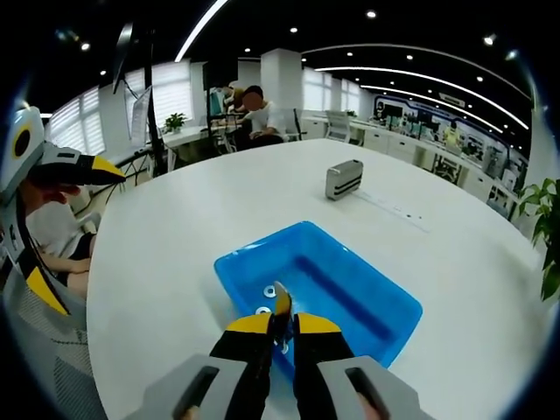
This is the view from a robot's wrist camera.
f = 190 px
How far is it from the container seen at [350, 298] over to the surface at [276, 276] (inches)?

Approximately 3.5 inches.

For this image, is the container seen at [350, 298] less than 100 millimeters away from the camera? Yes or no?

No.

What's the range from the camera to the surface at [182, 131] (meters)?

Approximately 2.261 meters.

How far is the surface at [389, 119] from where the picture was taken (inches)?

Approximately 148.4 inches.

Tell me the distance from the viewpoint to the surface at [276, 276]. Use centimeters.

Approximately 21.1 centimeters.

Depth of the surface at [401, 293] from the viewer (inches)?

Approximately 5.2 inches.

